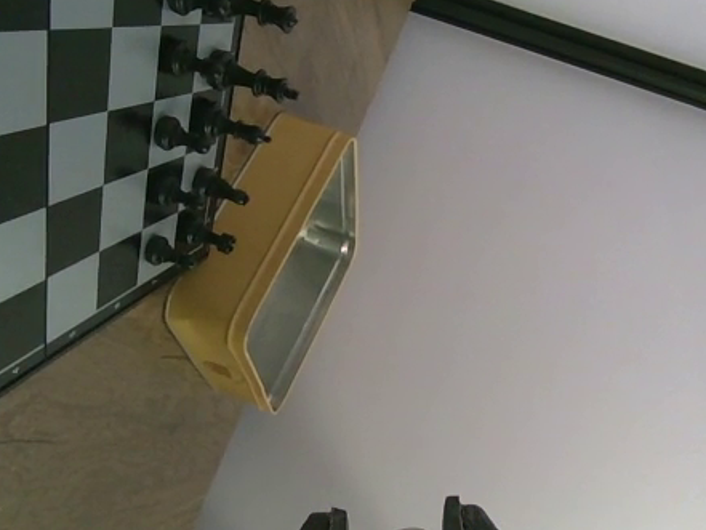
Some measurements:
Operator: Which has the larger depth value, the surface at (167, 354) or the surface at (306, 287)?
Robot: The surface at (306, 287).
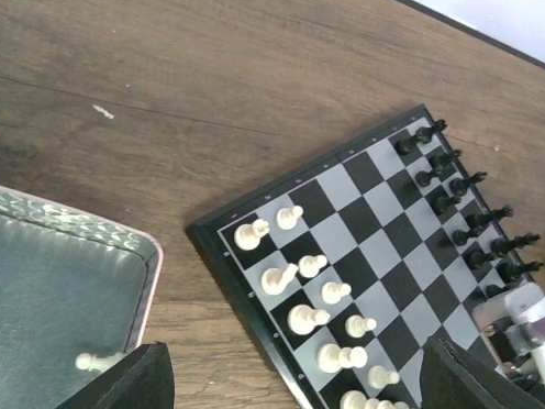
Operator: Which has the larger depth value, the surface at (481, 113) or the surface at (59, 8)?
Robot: The surface at (481, 113).
